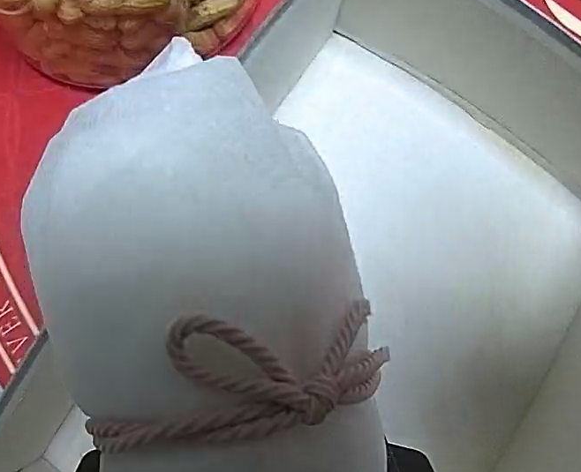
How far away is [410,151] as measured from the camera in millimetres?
284

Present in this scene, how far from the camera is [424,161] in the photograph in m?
0.283

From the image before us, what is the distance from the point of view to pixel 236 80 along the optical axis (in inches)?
3.30

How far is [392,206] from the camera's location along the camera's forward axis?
27.7 centimetres

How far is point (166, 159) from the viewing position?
2.90 inches

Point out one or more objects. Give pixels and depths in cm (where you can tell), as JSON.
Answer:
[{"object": "pink cord", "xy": [277, 381]}, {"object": "white foam roll", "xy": [202, 280], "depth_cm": 6.9}, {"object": "empty grey box", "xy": [471, 191], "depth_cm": 28.2}]

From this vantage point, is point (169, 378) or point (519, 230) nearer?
point (169, 378)

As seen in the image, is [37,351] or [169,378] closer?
[169,378]

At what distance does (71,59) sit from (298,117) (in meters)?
0.121

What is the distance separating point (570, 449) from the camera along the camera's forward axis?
0.667 feet

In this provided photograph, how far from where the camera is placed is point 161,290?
0.225 ft

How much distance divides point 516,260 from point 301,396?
0.792 ft

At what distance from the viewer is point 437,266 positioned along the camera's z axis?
0.273 meters

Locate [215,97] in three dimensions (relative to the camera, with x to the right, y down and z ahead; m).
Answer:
(-0.011, -0.021, 0.080)

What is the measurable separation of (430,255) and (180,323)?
224 mm

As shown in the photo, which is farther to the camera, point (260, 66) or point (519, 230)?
point (519, 230)

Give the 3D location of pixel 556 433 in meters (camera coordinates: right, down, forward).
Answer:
(0.127, 0.091, 0.223)

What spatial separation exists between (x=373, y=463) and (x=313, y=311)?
2.6 centimetres
